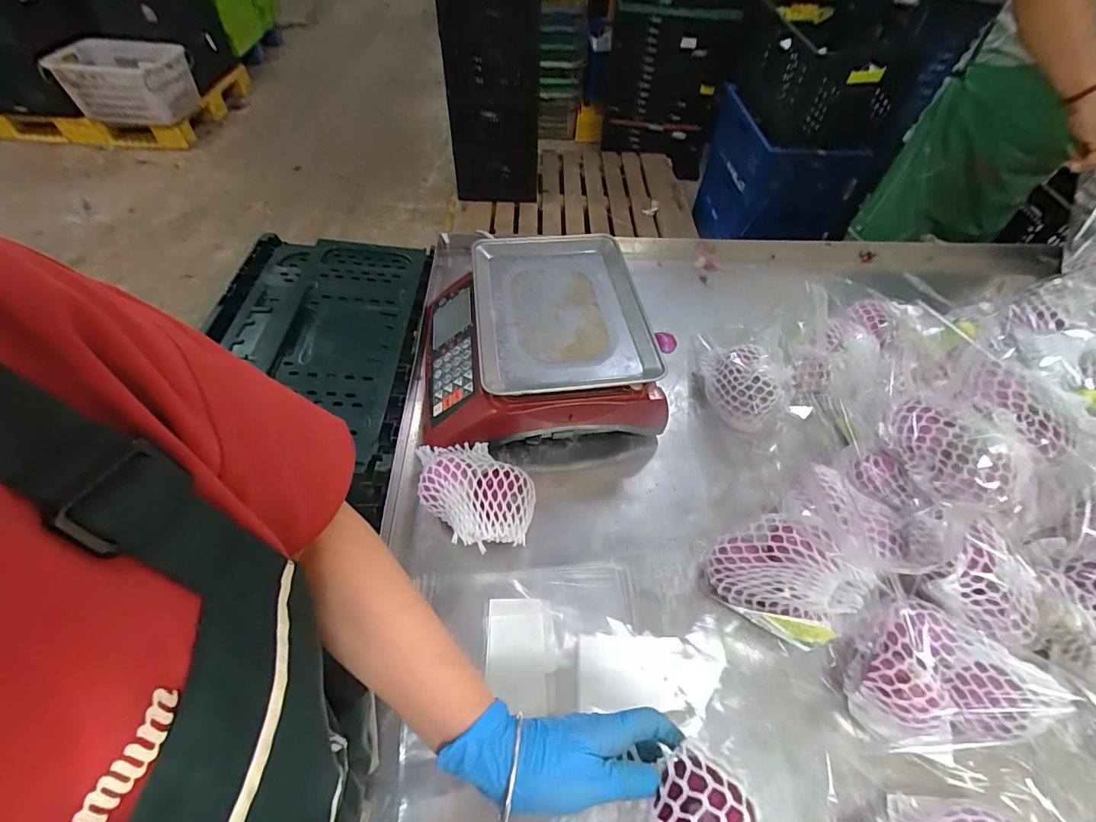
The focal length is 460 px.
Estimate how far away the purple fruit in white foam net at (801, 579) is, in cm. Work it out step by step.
Edge pixels: (725, 536), (838, 635)
True size ≈ 17.1 cm
Apparent size = √((838 − 725)² + (635 − 536)²) = 150 px
Depth = focal length × true size ÷ apparent size = 460 × 17.1 ÷ 150 = 52.4 cm
